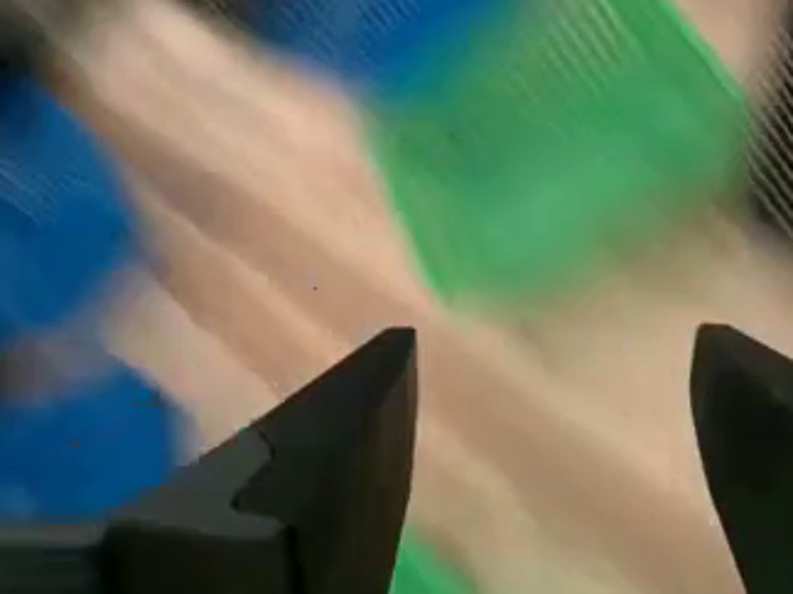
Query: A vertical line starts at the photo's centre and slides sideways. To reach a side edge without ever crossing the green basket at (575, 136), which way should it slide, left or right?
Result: left
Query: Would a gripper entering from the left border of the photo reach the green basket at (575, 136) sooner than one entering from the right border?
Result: no
